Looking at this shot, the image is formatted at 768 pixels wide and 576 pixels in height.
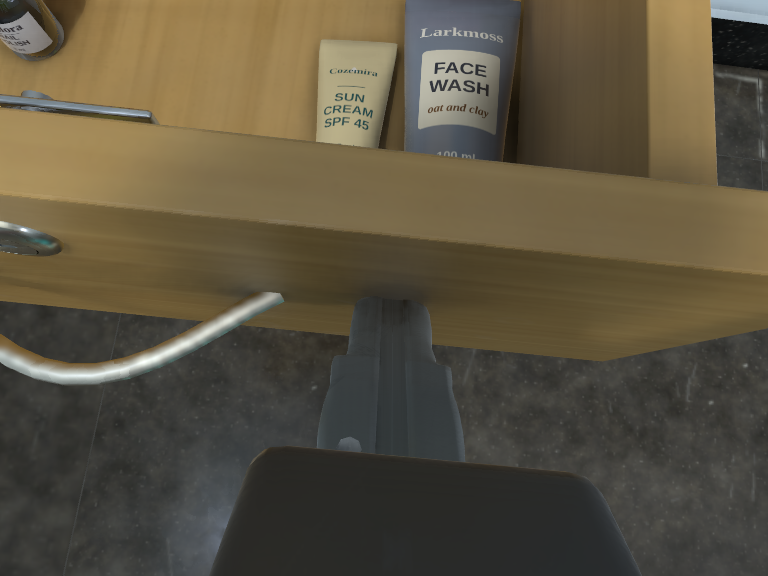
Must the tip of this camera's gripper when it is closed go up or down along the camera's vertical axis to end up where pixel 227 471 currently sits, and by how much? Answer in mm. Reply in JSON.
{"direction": "down", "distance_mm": 225}

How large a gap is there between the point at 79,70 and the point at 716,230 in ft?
0.90

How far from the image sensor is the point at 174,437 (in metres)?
0.72

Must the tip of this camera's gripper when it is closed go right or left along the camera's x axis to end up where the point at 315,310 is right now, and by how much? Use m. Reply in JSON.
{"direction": "left", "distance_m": 0.026}

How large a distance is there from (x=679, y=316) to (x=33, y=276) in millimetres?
201

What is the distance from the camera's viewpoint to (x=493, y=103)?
23.8 cm

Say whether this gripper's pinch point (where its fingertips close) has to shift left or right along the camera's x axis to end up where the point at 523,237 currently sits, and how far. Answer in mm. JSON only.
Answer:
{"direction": "right", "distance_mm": 25}

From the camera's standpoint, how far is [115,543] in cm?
69.2

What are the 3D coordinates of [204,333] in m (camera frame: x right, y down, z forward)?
(-0.055, 0.014, 0.171)

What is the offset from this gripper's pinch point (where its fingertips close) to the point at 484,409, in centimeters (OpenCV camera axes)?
(13.3, 15.2, 57.9)

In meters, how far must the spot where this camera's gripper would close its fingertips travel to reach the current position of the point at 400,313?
0.01

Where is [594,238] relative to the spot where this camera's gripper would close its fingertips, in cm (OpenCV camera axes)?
(3.9, -2.0, -5.9)

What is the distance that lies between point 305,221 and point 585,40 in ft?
0.44

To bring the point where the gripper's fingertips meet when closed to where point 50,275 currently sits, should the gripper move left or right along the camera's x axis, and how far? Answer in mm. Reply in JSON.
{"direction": "left", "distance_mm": 111}

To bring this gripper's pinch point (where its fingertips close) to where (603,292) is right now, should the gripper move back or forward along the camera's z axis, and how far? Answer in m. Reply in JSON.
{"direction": "back", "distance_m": 0.033}

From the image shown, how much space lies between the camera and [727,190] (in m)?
0.11

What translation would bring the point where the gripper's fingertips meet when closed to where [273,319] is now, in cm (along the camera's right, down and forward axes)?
(-4.7, 0.2, 6.3)

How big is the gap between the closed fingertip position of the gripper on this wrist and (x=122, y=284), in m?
0.09

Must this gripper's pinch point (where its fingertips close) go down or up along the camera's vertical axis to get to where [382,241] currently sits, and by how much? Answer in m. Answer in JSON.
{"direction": "up", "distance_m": 0.020}

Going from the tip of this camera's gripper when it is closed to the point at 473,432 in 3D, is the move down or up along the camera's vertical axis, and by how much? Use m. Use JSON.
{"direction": "down", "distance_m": 0.181}
